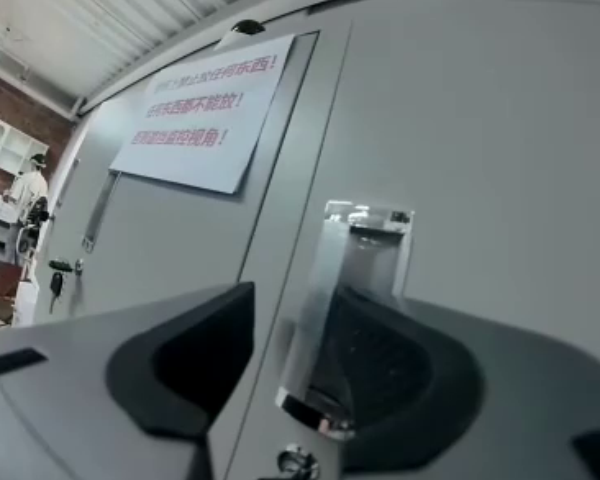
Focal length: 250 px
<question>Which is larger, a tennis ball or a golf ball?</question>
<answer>A tennis ball is larger than a golf ball.</answer>
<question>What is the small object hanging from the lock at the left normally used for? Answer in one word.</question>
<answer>Unlocking</answer>
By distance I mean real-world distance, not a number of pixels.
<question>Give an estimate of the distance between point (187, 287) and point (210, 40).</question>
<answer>1.61 metres</answer>
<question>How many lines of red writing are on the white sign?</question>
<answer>Three lines</answer>
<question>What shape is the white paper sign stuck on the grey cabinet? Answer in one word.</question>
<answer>Rectangular</answer>
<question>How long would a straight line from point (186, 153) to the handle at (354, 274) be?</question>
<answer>0.16 metres</answer>
